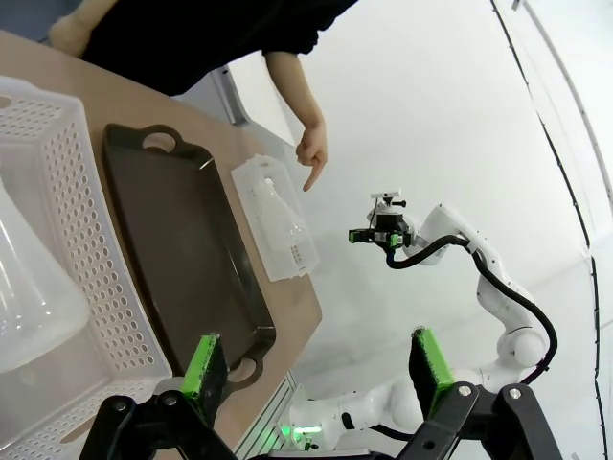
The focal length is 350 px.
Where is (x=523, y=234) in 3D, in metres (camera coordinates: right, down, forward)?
(1.045, -0.004, 1.446)

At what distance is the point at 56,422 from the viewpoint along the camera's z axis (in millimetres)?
210

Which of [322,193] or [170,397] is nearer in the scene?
[170,397]

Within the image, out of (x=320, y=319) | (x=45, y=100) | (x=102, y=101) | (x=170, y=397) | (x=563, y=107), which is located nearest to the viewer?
(x=170, y=397)

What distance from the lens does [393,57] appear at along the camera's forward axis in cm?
145.2

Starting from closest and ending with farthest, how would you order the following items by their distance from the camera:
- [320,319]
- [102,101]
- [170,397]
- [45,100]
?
[170,397] < [45,100] < [102,101] < [320,319]

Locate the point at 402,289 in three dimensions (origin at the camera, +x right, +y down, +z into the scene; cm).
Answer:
(47.0, 26.6, 163.1)

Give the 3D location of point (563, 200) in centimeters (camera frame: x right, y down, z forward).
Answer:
(126.4, -16.8, 136.9)

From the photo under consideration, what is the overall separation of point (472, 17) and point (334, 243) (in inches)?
53.00

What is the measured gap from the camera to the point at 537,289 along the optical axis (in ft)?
4.796

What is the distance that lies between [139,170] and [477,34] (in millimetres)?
1649

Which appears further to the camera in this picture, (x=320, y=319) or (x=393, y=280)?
(x=393, y=280)

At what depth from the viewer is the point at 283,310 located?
77.6 centimetres

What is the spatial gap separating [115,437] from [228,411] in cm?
42.6

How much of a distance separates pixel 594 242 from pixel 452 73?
1.129 meters

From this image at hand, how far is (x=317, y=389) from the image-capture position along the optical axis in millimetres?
1867

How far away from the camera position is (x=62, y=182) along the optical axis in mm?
279

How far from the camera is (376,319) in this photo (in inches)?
66.56

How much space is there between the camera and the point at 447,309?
1597 millimetres

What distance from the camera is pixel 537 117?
4.403ft

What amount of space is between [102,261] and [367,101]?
4.801 feet

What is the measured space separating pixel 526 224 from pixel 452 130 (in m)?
0.576
